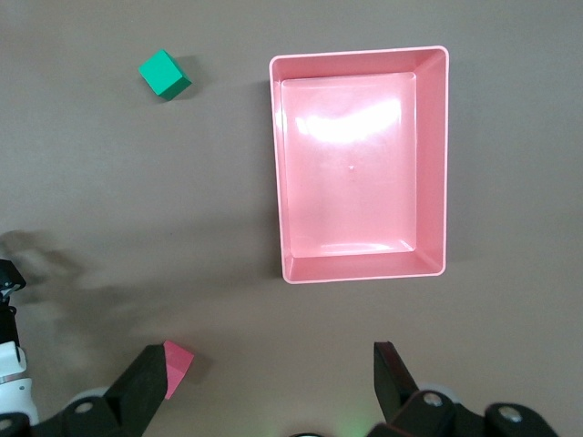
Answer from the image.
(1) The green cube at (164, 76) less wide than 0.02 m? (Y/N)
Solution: N
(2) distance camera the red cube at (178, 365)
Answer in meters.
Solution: 0.613
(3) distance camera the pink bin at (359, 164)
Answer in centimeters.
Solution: 59.0
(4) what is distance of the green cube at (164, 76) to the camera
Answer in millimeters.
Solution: 522
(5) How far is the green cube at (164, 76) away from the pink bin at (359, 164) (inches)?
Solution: 13.1
